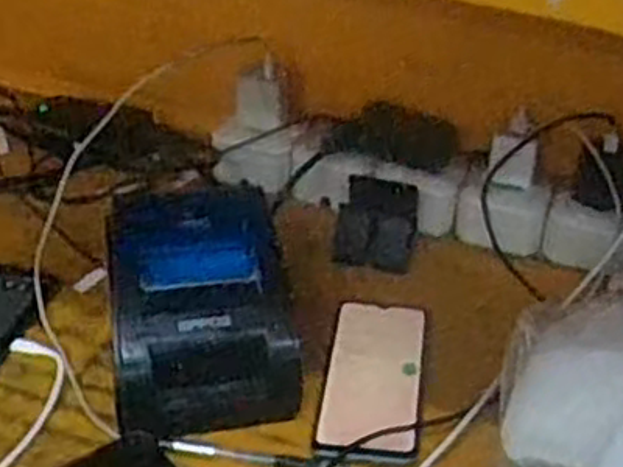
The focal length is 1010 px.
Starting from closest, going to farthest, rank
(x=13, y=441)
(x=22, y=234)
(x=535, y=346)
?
(x=535, y=346)
(x=13, y=441)
(x=22, y=234)

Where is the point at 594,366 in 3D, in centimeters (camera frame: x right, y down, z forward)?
(15.9, 7.6, 55.9)

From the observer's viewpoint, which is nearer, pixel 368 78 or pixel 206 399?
pixel 206 399

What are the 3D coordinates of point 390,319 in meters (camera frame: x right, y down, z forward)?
(0.063, 0.069, 0.806)

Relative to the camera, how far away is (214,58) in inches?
36.58

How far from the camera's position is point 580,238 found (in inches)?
33.79

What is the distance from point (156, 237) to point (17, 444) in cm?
16.8

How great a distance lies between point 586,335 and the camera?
58.4cm

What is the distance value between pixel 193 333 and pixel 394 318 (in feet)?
0.59

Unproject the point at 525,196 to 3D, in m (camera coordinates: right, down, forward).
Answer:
(0.187, -0.032, 0.867)

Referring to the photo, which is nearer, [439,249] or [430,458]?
[430,458]

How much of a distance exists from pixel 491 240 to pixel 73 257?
351 millimetres

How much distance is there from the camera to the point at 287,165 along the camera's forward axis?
0.92m

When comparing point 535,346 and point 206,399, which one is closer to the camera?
point 535,346

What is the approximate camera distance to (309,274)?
0.89 meters

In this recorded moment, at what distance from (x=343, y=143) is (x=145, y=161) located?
0.19 m

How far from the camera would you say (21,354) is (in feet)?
2.54

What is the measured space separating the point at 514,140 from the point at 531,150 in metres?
0.02

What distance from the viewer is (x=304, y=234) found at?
2.946ft

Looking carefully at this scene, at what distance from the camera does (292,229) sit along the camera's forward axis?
2.968 ft

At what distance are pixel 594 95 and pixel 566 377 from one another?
334 millimetres

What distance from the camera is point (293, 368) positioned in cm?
72.3

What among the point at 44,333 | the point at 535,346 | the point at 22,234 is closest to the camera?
the point at 535,346
